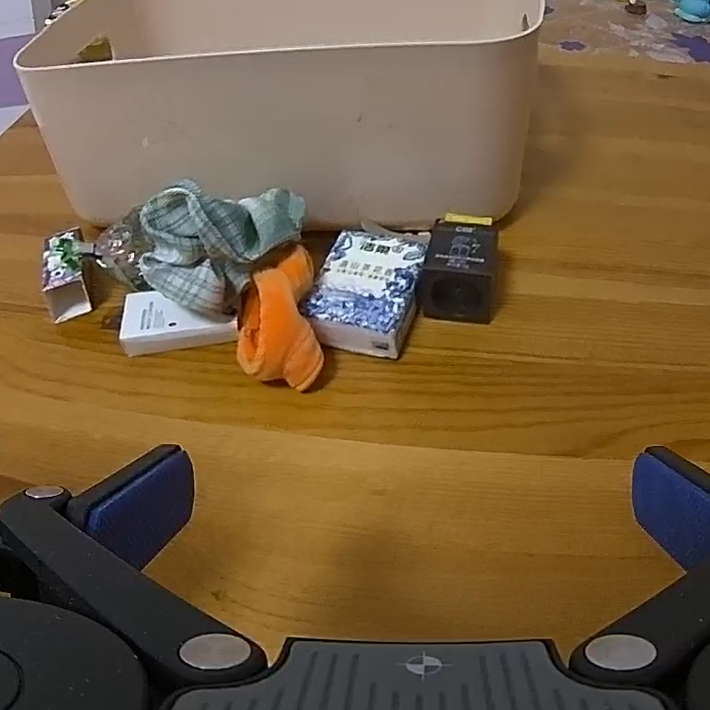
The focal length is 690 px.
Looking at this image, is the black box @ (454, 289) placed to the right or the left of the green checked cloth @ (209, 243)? right
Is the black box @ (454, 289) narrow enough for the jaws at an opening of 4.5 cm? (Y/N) Y
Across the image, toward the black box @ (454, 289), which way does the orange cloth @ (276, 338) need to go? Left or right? right
